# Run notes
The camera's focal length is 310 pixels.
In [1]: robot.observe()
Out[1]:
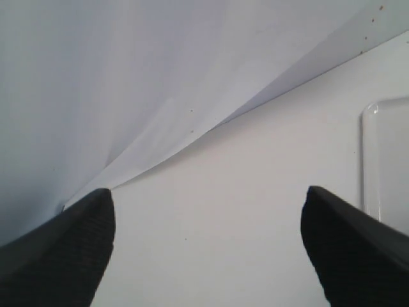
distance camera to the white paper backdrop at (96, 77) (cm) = 59.3
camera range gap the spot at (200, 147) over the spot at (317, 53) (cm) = 9.9
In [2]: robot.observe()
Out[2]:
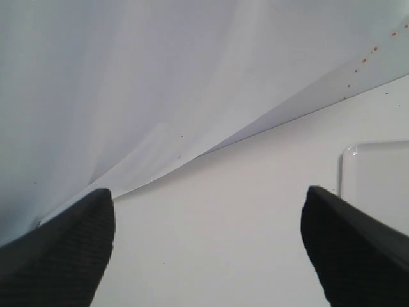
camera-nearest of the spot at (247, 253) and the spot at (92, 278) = spot at (92, 278)
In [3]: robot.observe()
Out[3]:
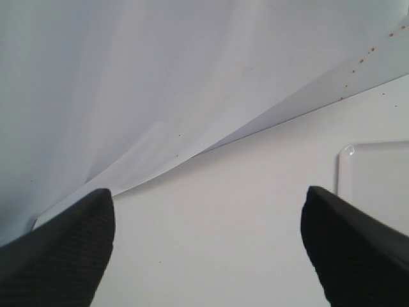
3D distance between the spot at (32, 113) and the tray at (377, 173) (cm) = 64.3
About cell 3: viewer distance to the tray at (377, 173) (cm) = 51.0
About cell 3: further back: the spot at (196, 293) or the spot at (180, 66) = spot at (180, 66)
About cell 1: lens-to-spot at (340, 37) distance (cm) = 59.0
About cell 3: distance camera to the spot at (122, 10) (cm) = 51.2
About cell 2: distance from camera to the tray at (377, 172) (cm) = 51.2
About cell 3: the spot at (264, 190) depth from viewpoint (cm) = 58.2
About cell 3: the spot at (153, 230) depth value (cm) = 62.1
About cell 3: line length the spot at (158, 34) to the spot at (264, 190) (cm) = 33.5
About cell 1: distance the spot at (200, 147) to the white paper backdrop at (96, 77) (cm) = 26.2
